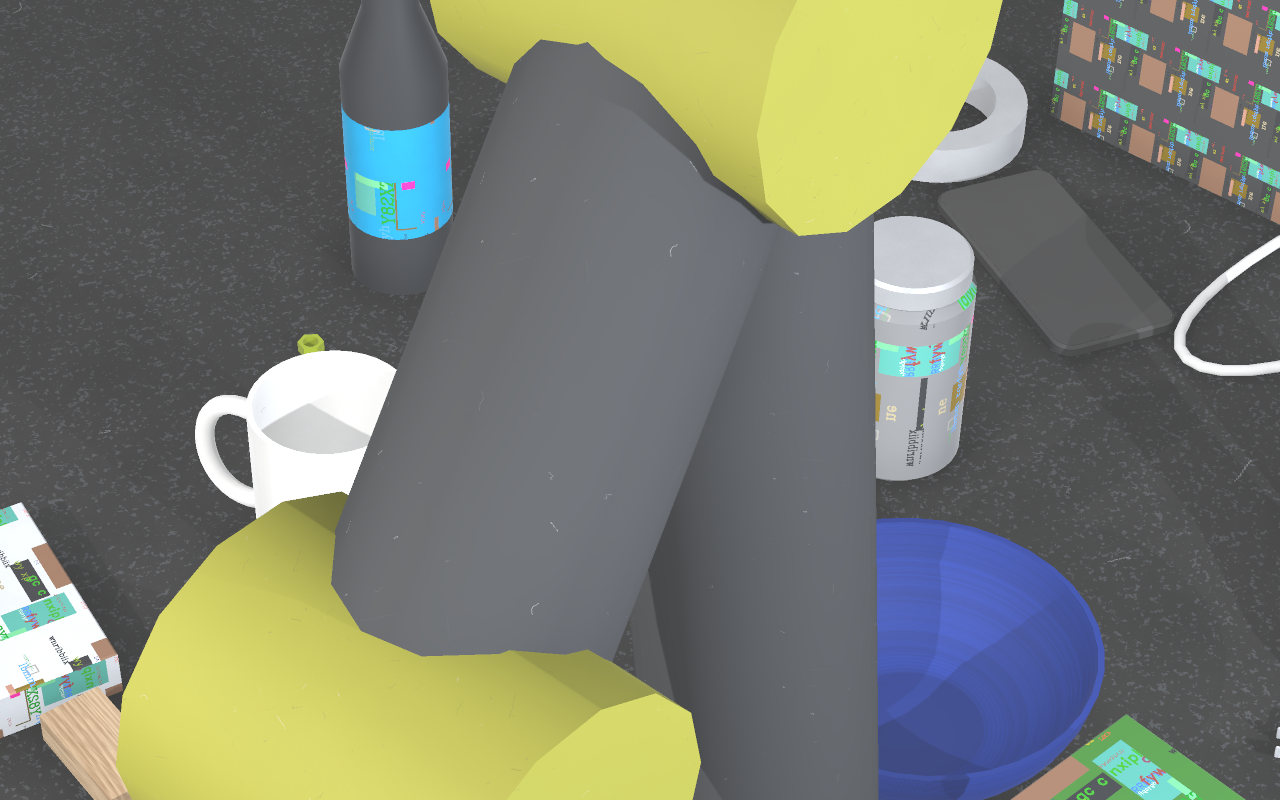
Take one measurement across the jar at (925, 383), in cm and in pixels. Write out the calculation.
True span: about 13.9 cm
Edges: (925, 218), (925, 475)
Span in the image = 475 - 218 = 257 px
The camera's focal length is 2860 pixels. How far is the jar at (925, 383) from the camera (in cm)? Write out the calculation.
Depth = focal length * true span / span in the image = 2860 * 13.9 / 257 = 154.7 cm
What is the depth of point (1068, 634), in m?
1.38
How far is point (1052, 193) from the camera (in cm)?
171.6
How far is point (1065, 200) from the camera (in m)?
1.71
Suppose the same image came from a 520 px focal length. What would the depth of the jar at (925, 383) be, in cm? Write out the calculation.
Depth = focal length * true span / span in the image = 520 * 13.9 / 257 = 28.1 cm
